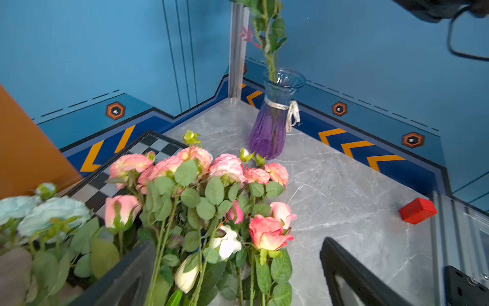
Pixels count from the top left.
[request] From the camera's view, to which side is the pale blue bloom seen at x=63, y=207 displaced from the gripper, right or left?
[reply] left
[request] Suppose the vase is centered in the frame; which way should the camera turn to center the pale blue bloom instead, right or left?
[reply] left
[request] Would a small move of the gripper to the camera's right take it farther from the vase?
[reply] no
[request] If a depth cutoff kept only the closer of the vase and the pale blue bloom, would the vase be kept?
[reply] no
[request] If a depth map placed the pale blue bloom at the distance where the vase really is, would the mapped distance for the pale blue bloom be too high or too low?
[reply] too high
